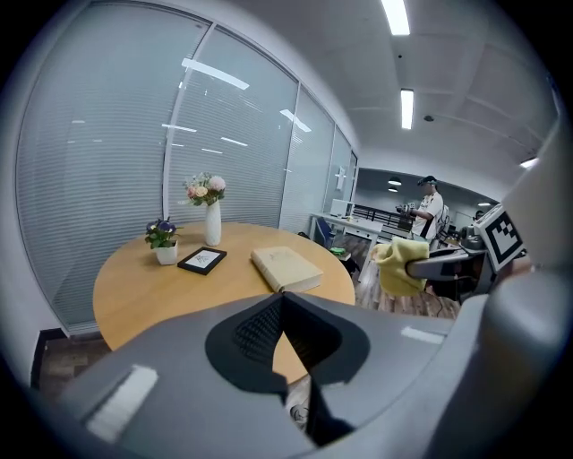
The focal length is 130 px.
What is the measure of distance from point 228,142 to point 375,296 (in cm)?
223.4

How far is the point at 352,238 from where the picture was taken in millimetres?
3844

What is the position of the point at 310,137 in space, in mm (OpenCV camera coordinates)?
(338, -1197, 1576)

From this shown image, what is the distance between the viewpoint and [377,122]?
2.484m

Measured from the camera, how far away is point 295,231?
1869mm

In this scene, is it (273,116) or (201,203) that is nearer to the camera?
(201,203)

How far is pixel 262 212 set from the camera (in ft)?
4.370

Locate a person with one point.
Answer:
[432, 202]

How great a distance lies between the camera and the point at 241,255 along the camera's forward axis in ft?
1.740

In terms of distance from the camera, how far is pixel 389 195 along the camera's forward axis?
351.3 centimetres

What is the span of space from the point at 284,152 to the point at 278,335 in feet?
4.955

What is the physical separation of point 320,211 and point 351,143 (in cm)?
208.7

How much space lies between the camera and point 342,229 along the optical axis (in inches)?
153.09

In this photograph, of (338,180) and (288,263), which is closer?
(288,263)

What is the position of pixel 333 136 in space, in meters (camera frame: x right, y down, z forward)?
(0.870, -1.628, 2.060)

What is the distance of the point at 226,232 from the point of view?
75.8 centimetres

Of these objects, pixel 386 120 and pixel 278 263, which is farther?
pixel 386 120

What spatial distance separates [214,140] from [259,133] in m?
0.422
